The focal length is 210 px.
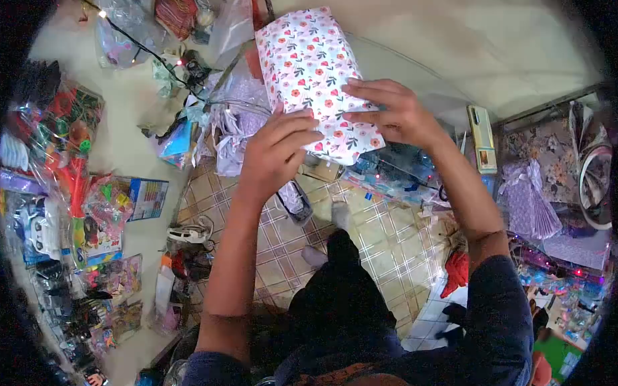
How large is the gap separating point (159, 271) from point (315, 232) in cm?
118.5

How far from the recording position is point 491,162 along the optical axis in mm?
318

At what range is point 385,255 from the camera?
1245 millimetres

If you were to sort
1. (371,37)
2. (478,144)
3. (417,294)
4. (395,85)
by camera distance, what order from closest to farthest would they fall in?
(395,85) < (478,144) < (371,37) < (417,294)

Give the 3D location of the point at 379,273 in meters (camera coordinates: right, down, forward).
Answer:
(0.467, 0.544, 1.240)

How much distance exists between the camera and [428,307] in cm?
124.7

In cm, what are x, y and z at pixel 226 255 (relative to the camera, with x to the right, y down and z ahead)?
(-13.4, 10.3, 30.4)

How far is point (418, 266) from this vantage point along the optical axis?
1245 mm

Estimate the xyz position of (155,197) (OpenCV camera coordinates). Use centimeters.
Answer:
(-90.4, 3.1, 95.4)

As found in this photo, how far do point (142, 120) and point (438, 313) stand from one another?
2355 millimetres

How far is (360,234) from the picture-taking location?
126.3 cm

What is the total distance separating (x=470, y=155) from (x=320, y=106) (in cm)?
34.2

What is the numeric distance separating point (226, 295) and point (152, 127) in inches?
32.01

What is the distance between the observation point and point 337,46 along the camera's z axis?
0.290 meters

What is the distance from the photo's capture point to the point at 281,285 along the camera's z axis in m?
1.244

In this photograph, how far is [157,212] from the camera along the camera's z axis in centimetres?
102.1

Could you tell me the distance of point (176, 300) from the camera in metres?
1.101

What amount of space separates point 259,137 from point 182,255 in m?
1.294

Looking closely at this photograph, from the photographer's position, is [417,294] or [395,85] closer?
[395,85]

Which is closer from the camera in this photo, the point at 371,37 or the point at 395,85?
the point at 395,85

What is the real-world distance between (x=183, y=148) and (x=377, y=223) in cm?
116.4

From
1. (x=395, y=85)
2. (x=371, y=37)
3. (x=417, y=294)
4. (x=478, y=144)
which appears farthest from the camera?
(x=417, y=294)
